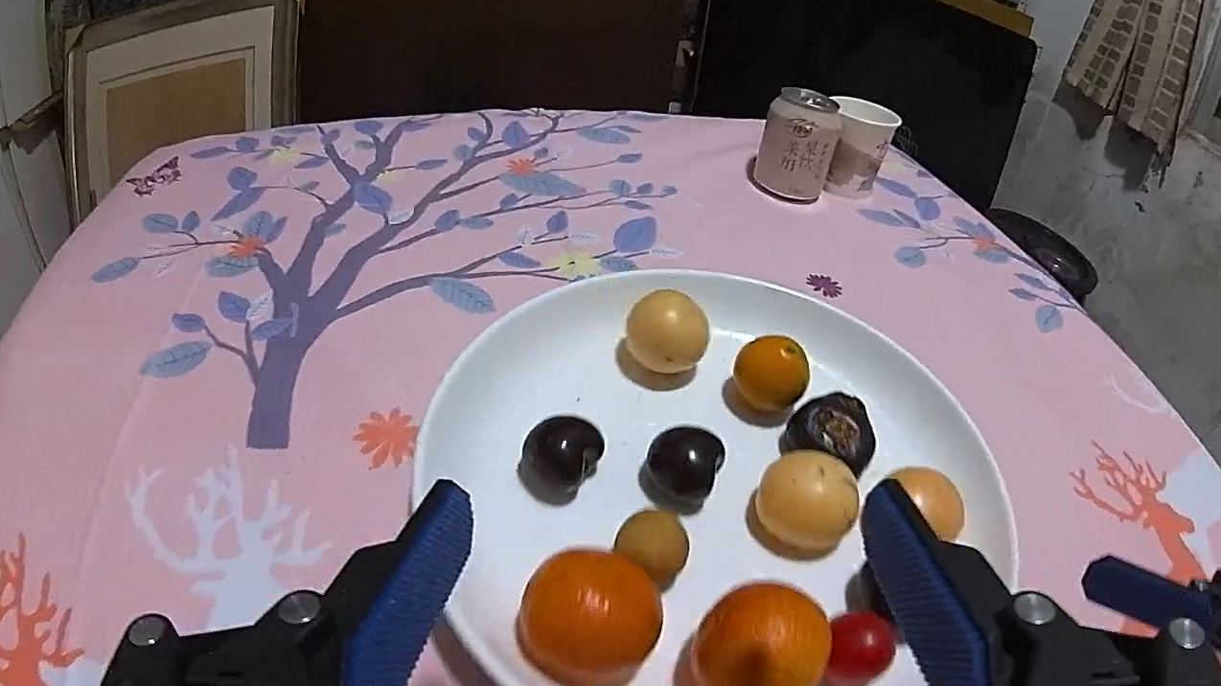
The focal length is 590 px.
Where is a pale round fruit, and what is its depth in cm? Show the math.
Position in the image: (805, 498)
Edge pixels: (780, 541), (835, 458)
Size in the image = √((835 − 780)² + (541 − 458)²) = 100 px
Actual size ≈ 4.0 cm
Depth = focal length × actual size ÷ size in the image = 590 × 4.0 ÷ 100 = 23.6 cm
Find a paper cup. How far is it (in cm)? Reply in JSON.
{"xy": [868, 126], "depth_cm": 48.0}
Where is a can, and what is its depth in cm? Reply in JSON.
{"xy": [799, 139], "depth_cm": 46.8}
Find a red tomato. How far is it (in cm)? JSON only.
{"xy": [863, 645], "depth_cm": 17.4}
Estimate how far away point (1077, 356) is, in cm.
38.9
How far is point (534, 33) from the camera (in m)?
1.10
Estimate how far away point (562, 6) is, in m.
1.09
